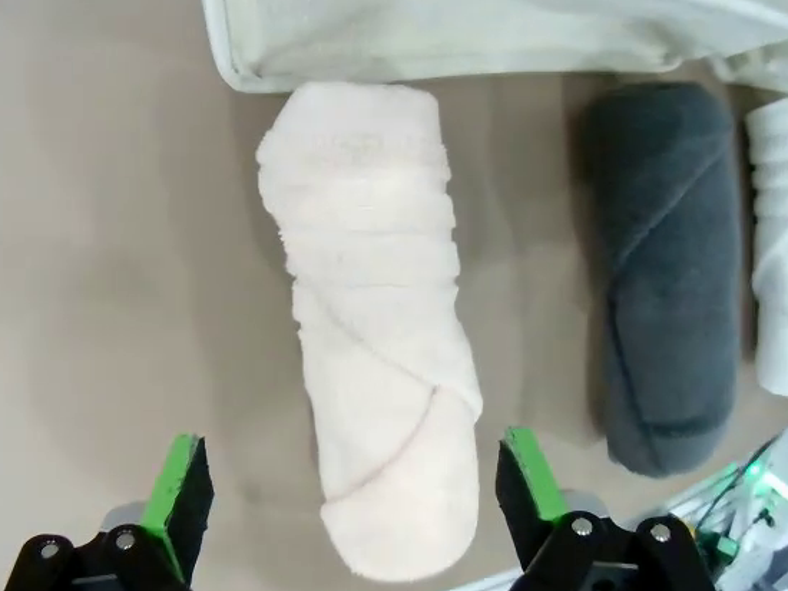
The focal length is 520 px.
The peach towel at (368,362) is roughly 62 mm across.
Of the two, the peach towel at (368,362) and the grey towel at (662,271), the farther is the grey towel.
